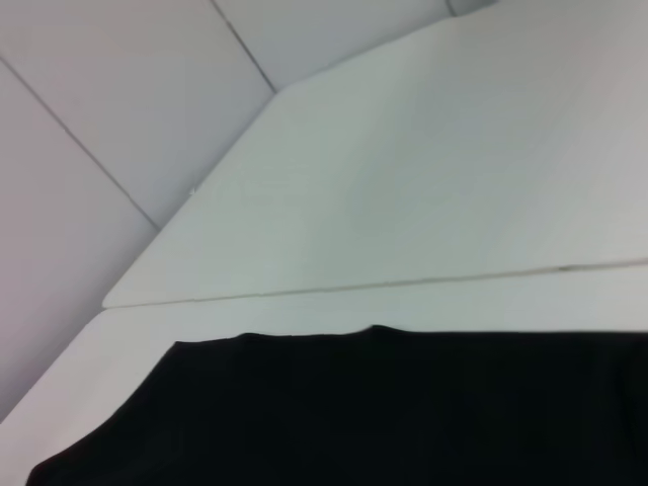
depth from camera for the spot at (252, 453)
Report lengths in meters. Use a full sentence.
In camera coordinates, the spot at (252, 453) has a depth of 0.474 m.
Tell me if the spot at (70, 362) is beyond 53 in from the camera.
no
